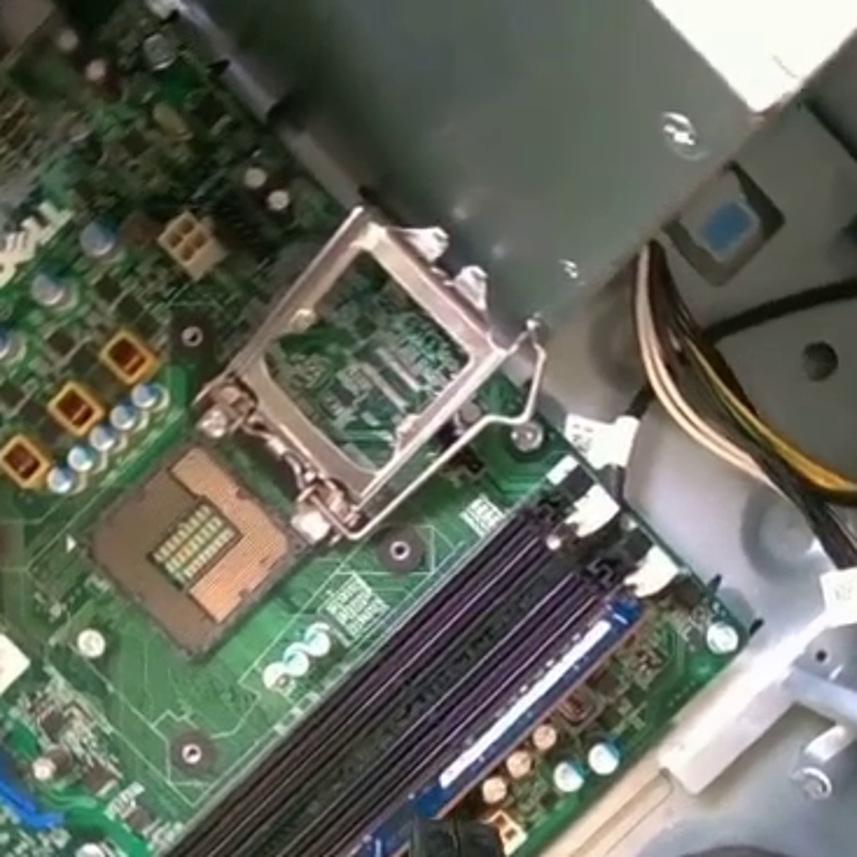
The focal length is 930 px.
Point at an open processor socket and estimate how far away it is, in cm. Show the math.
Position in the image: (206, 540)
Opposite edges: (136, 491), (248, 603)
Size in the image = √((248 - 136)² + (603 - 491)²) = 158 px
Physical size ≈ 4.0 cm
Distance = focal length · physical size / size in the image = 930 · 4.0 / 158 = 23.5 cm
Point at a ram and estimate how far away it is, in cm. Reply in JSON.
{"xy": [465, 757], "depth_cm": 21.5}
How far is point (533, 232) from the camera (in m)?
0.16
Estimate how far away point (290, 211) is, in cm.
22.7
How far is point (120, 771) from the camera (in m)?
0.24
